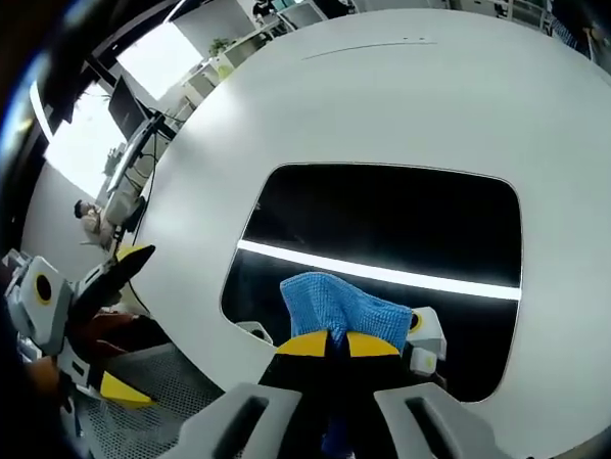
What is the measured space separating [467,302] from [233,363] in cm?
19.1

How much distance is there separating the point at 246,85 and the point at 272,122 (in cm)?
30.1

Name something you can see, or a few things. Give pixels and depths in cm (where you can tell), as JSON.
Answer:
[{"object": "blue cloth", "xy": [339, 306], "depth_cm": 11.1}, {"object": "mirror", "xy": [395, 218]}]

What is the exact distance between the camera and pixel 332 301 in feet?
0.370

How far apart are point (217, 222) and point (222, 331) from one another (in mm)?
126

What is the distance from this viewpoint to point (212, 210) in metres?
0.259

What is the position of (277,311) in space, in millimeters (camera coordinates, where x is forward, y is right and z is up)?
(157, -22, -63)

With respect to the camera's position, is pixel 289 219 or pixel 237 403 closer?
pixel 237 403

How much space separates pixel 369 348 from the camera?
0.083 meters

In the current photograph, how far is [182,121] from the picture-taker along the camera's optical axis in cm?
342.4

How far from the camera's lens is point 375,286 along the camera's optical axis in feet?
0.431

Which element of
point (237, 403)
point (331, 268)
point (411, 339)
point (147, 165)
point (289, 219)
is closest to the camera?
point (237, 403)

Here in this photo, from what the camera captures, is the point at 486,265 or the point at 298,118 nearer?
the point at 486,265

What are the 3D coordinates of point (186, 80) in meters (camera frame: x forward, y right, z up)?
(2.949, -2.381, 2.882)

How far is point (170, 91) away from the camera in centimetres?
295.9

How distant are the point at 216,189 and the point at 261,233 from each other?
0.128 meters

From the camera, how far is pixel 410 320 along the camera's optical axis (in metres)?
0.097

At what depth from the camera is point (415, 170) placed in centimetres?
15.4
